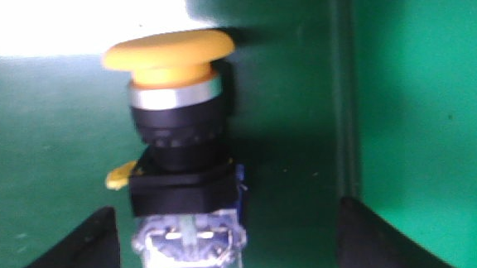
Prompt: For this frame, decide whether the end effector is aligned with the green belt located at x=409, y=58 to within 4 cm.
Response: no

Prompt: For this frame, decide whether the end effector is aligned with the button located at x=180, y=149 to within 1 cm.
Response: no

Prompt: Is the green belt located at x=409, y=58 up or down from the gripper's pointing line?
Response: up

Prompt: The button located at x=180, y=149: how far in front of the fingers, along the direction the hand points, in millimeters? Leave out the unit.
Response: 17

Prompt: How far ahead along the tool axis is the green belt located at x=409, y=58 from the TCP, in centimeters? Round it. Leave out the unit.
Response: 10

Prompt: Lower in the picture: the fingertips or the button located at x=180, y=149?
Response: the fingertips

